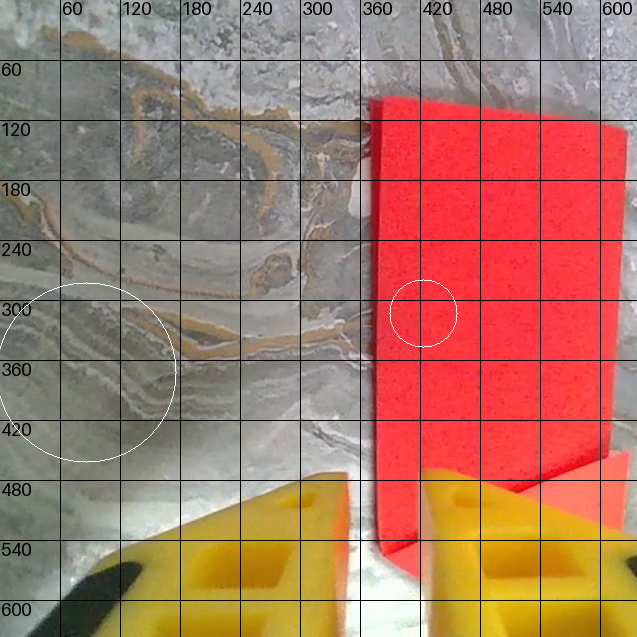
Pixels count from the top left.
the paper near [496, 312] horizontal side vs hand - Right
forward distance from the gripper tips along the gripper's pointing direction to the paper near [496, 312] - 65 mm
